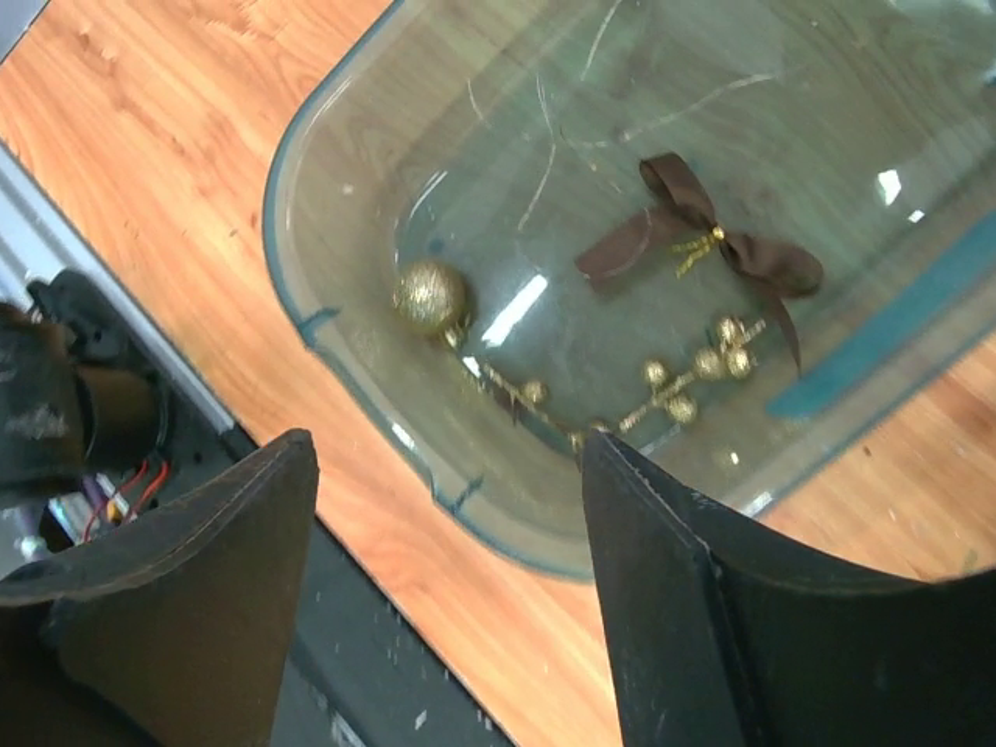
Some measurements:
(1) If a robot told to pick up whichever of the brown bow or the gold ball is on the right grabbed the wrong one, which did it grab?
Solution: the gold ball
(2) If the camera photo were rotated 180 degrees, which side of the brown bow would the gold ball appear on: left or right?
Solution: right
